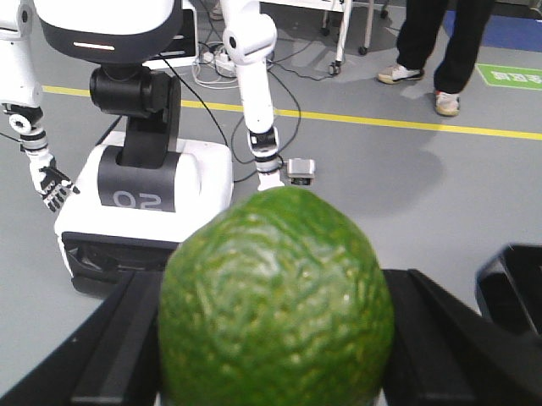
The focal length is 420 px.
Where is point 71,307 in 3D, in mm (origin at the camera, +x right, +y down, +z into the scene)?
(-629, 376, 1337)

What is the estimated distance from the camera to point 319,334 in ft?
0.262

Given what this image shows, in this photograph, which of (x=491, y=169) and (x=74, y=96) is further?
(x=74, y=96)

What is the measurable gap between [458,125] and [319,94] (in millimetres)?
781

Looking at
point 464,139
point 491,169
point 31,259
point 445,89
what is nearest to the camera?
point 31,259

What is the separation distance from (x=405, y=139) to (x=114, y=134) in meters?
1.431

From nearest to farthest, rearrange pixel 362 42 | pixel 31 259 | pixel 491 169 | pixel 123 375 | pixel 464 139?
pixel 123 375 < pixel 31 259 < pixel 491 169 < pixel 464 139 < pixel 362 42

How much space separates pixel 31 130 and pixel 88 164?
0.782 feet

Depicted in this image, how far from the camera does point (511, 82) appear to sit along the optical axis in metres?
2.732

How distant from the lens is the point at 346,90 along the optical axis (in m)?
2.487

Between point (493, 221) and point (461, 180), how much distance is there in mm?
256

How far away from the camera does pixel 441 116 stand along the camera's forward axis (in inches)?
92.67

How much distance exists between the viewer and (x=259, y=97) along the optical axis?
0.977m

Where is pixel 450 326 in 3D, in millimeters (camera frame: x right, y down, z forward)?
(37, 28, 86)

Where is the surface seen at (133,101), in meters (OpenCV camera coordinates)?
(-0.317, -0.205, 0.975)

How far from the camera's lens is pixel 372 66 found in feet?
8.998

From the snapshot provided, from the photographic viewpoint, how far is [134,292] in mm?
100

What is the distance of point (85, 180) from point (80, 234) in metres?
0.162

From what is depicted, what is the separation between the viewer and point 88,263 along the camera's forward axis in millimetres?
1231

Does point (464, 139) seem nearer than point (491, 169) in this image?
No

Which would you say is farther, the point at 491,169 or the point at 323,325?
the point at 491,169

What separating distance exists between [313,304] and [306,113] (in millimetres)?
2243

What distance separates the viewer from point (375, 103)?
94.84 inches
